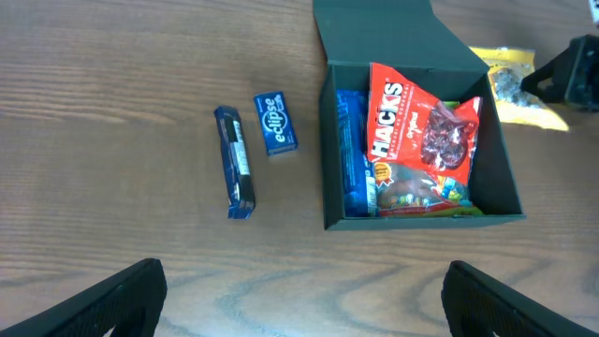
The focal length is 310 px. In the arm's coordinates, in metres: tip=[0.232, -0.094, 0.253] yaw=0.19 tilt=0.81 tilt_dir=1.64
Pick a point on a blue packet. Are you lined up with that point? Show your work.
Blue packet: pixel (277, 132)
Spot straight below the gripper: (271, 277)
Error right in the image: about 0.000 m
Error up in the image: about 0.169 m
Image right, in the arm's axes = (cos(yaw), sin(yaw)) = (cos(0.19), sin(0.19)) = (0.982, 0.189)
Image up, in the arm's axes = (-sin(yaw), cos(yaw)) = (-0.189, 0.982)
Move = error right * image right + error up * image up = 0.000 * (0.982, 0.189) + 0.169 * (-0.189, 0.982) = (-0.032, 0.166) m
Target = tip + move = (0.232, -0.094) + (-0.032, 0.166) = (0.200, 0.072) m
Length of the move = sqrt((-0.032)^2 + 0.166^2) = 0.169 m
Lined up (within 0.02 m)? 0.169 >= 0.02, so no
